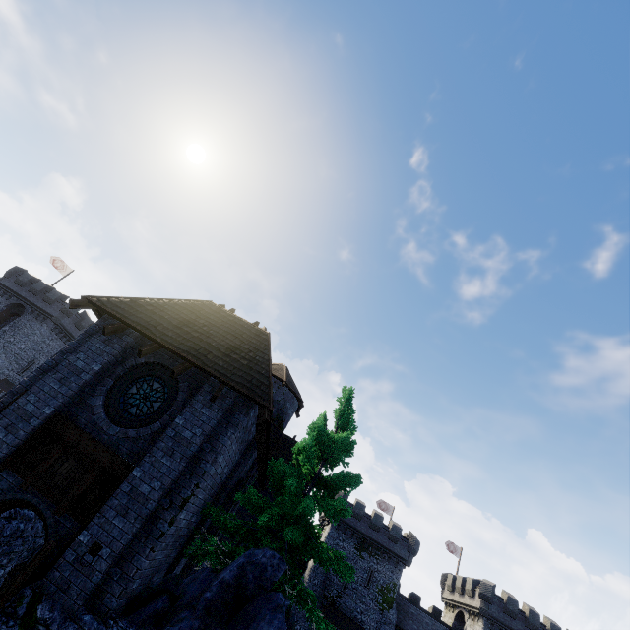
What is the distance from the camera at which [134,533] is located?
7.18 m

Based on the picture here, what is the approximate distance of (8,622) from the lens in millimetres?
5926

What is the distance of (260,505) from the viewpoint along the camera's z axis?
9.71 meters

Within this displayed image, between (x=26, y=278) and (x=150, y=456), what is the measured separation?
46.9 metres

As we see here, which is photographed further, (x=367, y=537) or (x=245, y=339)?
(x=367, y=537)

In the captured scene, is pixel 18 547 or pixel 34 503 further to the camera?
pixel 18 547

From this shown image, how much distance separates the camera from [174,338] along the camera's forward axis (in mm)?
10109

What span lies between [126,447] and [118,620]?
3.50 metres

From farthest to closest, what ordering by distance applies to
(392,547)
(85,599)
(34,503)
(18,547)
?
(392,547)
(18,547)
(34,503)
(85,599)

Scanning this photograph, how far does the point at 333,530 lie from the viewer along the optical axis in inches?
1553

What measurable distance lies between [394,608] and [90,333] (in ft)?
149

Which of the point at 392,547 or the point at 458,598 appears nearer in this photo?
the point at 392,547

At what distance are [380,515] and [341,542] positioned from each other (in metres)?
5.90

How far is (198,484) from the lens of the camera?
26.4 ft

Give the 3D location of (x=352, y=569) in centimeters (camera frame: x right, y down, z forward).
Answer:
(120, 807, 999)

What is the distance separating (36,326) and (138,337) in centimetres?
3932

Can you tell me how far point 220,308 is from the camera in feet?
42.8

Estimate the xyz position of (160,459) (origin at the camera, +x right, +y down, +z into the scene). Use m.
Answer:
(-3.95, 3.69, 8.07)

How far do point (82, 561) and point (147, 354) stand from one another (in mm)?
4909

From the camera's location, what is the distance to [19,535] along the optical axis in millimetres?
8914

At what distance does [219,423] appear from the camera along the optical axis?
8.95 meters

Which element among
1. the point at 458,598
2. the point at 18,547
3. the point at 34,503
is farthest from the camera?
the point at 458,598

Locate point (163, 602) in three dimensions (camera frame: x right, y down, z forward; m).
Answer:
(-3.48, 6.63, 7.26)
